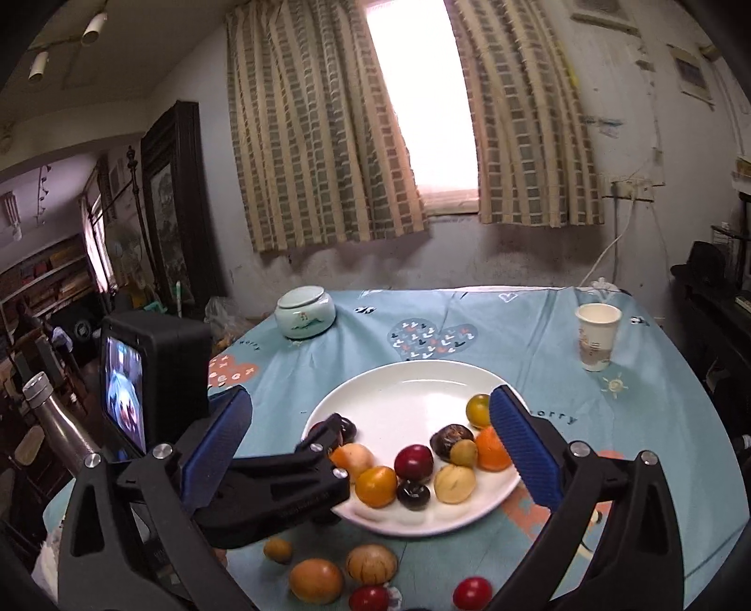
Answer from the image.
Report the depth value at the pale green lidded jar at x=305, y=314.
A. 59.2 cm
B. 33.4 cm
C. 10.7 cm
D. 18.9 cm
A
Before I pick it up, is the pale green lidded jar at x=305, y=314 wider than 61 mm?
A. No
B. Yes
B
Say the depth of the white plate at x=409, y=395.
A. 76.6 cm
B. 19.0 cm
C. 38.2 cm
C
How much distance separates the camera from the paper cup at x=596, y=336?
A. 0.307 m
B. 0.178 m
A
